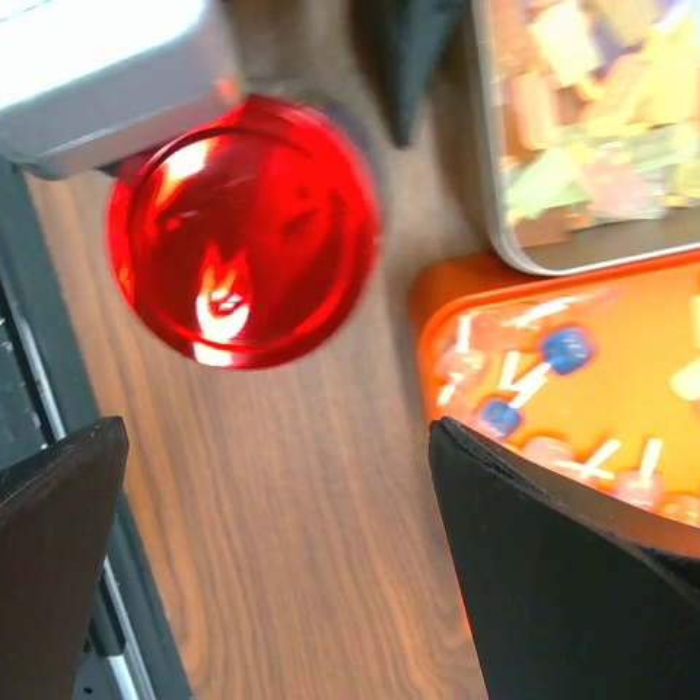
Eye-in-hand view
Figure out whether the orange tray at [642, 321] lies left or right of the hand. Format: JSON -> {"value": "right"}
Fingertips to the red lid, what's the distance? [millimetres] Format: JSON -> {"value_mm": 51}
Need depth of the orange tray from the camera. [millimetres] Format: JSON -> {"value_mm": 255}
